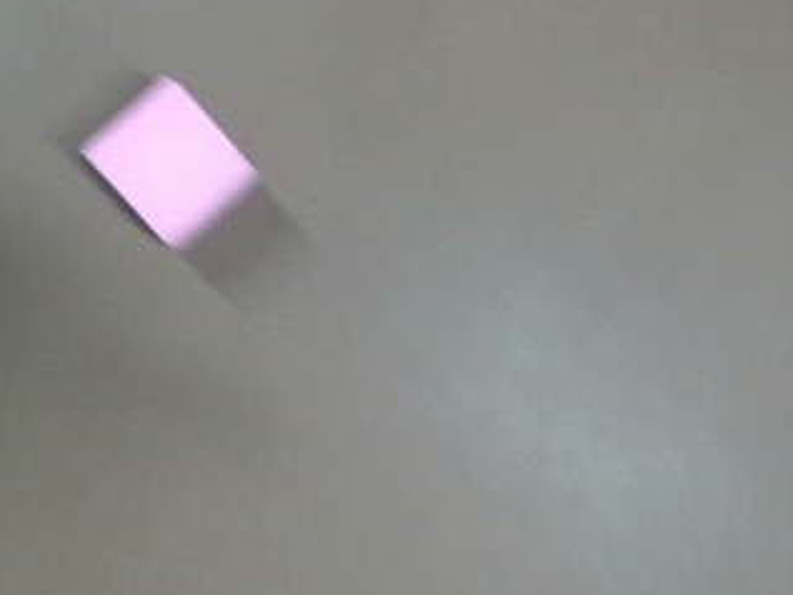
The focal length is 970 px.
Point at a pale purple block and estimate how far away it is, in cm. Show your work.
Position in the image: (178, 171)
Endpoints: (123, 110), (219, 216)
Size in the image = sqrt((219 - 123)^2 + (216 - 110)^2) = 143 px
Actual size ≈ 7.2 cm
Distance from the camera = focal length * actual size / size in the image = 970 * 7.2 / 143 = 48.8 cm
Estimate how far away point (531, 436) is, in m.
0.584
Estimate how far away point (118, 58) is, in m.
0.552
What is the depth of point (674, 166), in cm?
60.4
